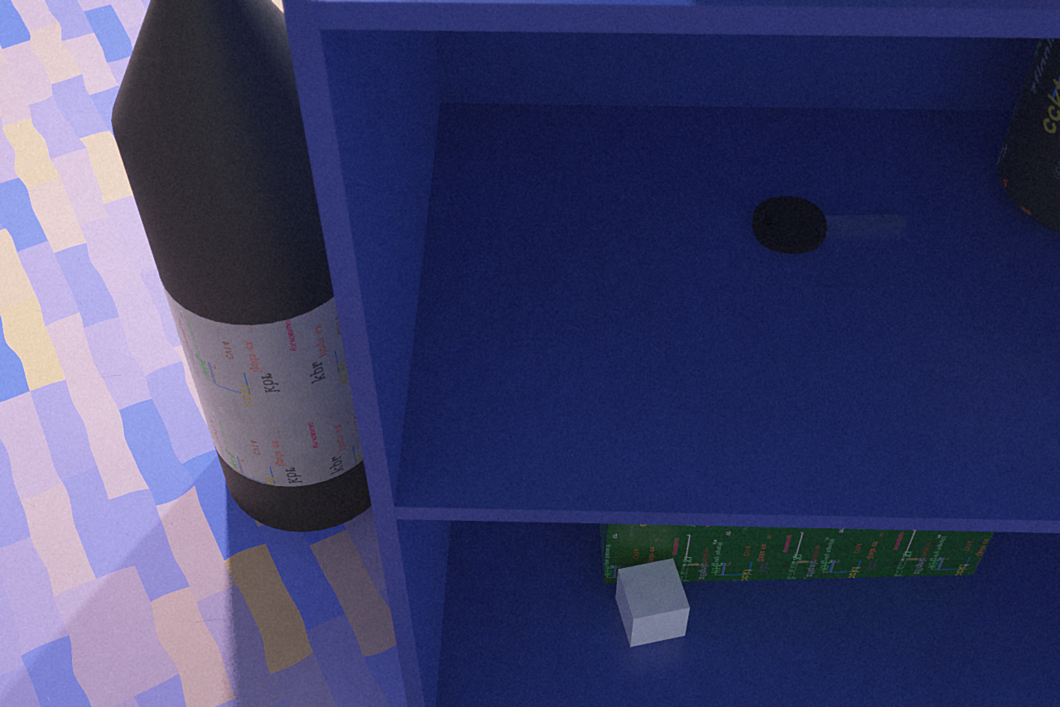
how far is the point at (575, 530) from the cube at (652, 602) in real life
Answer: About 6.8 cm
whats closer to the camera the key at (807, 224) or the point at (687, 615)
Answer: The key at (807, 224)
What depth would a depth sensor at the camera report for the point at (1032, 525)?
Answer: About 41.6 cm
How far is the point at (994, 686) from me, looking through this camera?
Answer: About 58.3 cm
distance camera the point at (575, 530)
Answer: About 63.7 cm
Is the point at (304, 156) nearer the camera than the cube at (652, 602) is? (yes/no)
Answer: Yes
